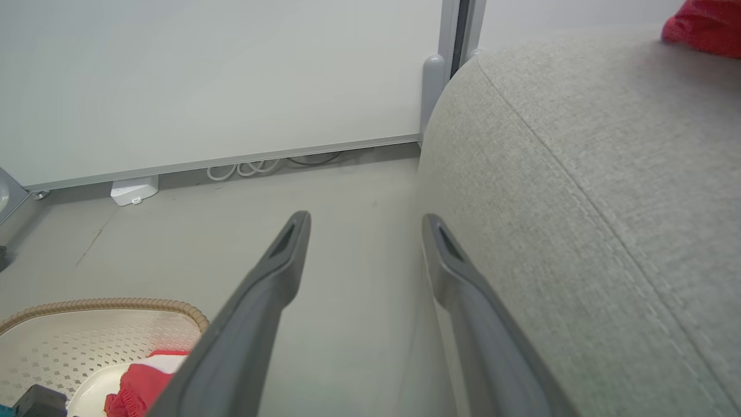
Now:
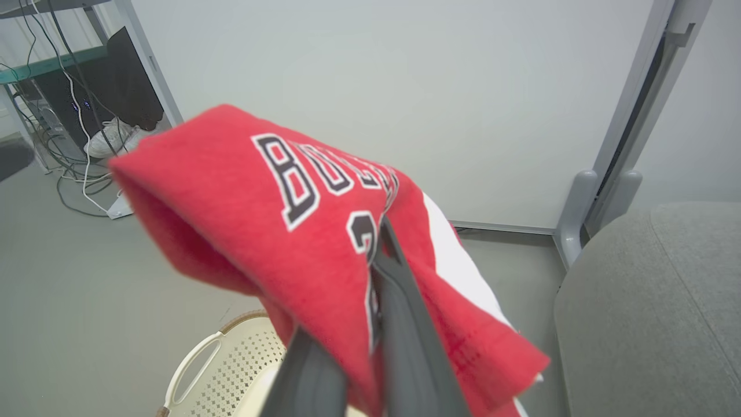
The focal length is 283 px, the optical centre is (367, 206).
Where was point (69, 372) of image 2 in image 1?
out of view
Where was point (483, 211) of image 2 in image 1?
[340, 127]
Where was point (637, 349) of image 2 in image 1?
[470, 208]
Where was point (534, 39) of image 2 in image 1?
out of view
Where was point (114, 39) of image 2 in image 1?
out of view
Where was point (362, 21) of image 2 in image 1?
out of view
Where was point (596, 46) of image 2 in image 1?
out of view
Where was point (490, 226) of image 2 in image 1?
[354, 144]
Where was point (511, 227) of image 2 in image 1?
[375, 141]
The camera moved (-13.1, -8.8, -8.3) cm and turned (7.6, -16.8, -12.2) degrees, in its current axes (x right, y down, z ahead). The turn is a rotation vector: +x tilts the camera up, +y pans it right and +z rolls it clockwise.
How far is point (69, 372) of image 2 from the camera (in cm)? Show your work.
Same point in image 1: out of view, so can't triangulate
Depth ≈ 56.3 cm
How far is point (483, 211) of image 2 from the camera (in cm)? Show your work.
Same point in image 1: (340, 127)
Lens distortion: small
Corrected for the turn = (340, 127) rotated by (-7.6, 16.8, 12.2) degrees = (436, 170)
Disparity in x = 436 − 483 = -47 px
Pixels from centre = 436 − 367 = 69 px
Depth = (focal length × move right − pixels from centre × move ahead) / disparity = (283 × (-13.1) − 69 × (-8.3)) / (-47) = (-3707.3 − (-572.7)) / (-47) = -3134.6 / (-47) = 66.7 cm
